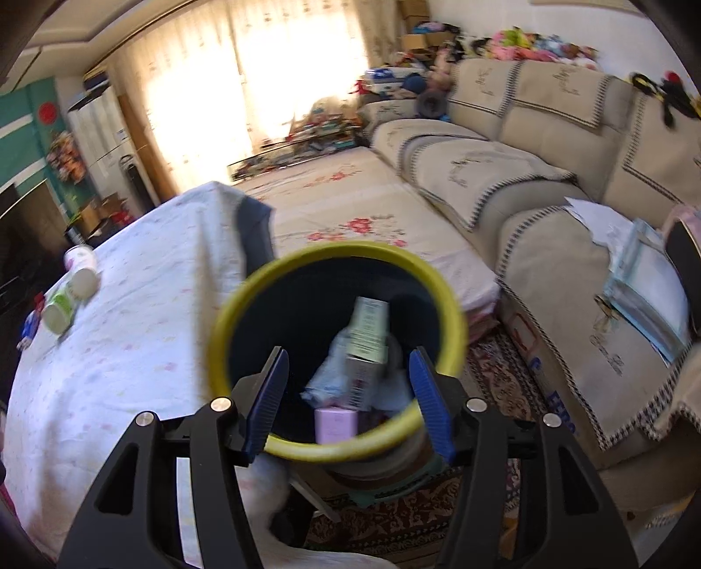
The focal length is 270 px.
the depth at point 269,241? 0.56 m
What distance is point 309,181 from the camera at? 1.76 m
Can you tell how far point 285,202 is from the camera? 1.58 m
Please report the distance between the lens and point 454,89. 1.44 m
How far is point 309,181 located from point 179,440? 1.89 m
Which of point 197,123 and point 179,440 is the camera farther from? Point 197,123
